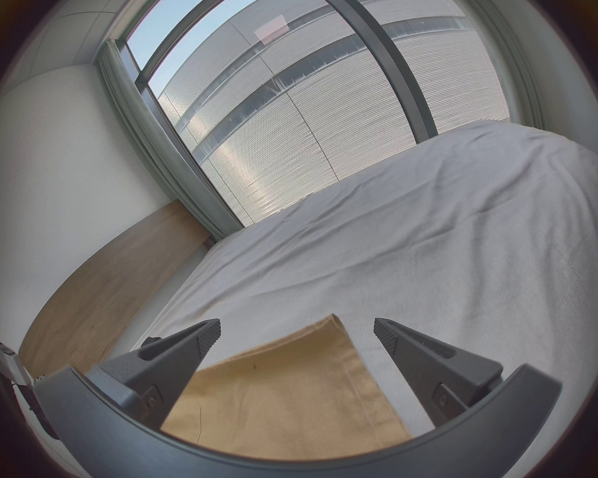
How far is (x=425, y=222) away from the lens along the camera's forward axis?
10.21 inches

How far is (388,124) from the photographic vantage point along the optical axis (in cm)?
76.0

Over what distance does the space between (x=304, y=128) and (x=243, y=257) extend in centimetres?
78.4

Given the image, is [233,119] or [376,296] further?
[233,119]

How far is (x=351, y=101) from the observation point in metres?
0.733

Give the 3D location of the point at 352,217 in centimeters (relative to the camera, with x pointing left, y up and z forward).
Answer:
(-14.4, 5.9, 43.2)

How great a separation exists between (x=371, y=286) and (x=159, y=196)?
1.465m

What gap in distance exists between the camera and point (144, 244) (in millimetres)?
772

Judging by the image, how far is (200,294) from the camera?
571mm

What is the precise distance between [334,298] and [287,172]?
91.5cm

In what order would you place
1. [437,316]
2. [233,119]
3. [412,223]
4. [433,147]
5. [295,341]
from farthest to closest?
[233,119]
[433,147]
[412,223]
[295,341]
[437,316]

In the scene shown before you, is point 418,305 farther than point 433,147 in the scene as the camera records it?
No

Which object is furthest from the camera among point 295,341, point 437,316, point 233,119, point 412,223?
point 233,119

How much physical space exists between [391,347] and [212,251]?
1.214 metres

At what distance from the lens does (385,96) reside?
0.681m

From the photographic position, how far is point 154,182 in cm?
99.4

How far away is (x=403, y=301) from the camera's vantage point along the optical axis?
183 millimetres

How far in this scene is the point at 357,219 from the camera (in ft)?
1.347

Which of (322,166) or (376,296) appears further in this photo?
(322,166)

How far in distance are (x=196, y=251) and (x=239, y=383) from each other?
45.40 inches

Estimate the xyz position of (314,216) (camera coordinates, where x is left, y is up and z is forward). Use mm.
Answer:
(-56, 83, 594)

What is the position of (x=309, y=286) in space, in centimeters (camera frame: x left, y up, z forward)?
(-1.9, -9.0, 30.5)

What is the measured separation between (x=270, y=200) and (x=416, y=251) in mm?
1004
